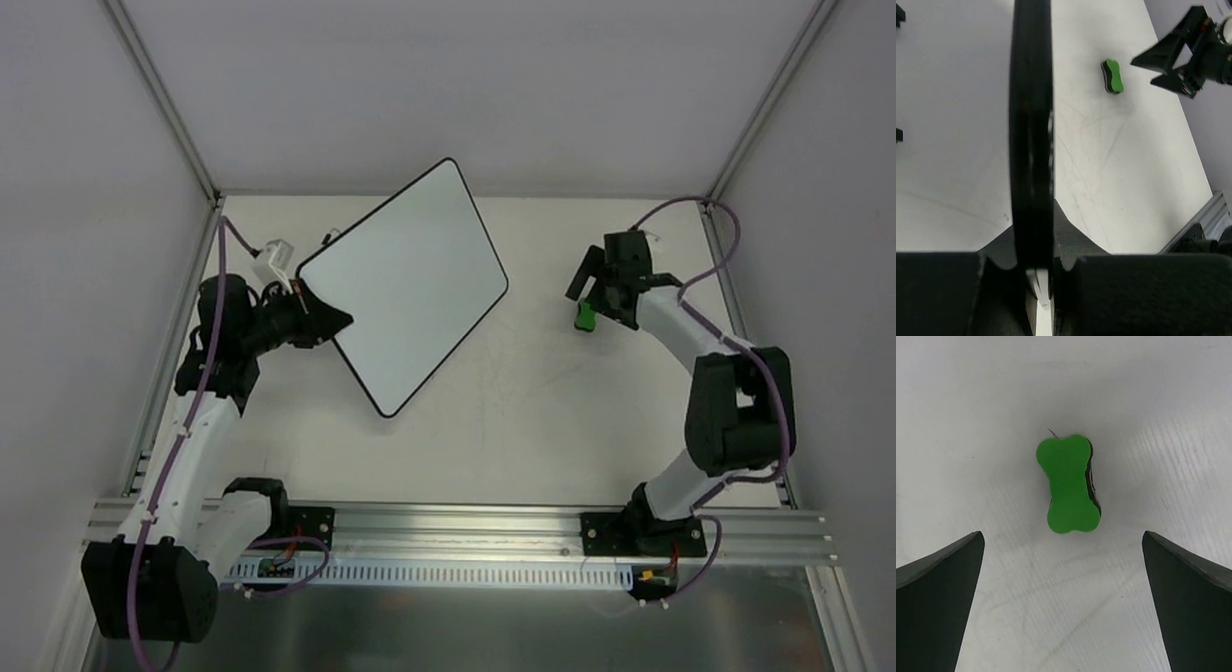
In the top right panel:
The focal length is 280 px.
The distance separating the surface at column 958, row 20 and the green bone-shaped eraser at column 1113, row 76 is roughly 31 cm.
In this photo, of the green bone-shaped eraser at column 1113, row 76 and the surface at column 1065, row 175, the more distant one is the green bone-shaped eraser at column 1113, row 76.
The camera is separated from the surface at column 1119, row 163 by 55 cm.
In camera coordinates, the surface at column 1057, row 163 has a depth of 44 cm.
